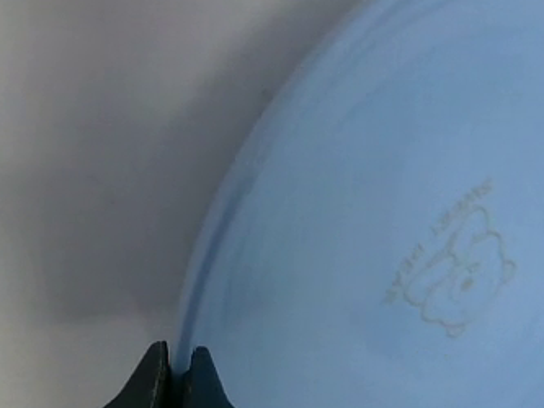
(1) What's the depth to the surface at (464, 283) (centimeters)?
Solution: It's about 20.0 cm away.
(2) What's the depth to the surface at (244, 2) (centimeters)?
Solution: It's about 15.8 cm away.
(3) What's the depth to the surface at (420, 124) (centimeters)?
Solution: It's about 17.2 cm away.
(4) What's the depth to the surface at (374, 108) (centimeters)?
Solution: It's about 16.5 cm away.
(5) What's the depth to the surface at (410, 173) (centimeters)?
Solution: It's about 17.6 cm away.
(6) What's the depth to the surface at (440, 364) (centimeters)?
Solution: It's about 20.8 cm away.
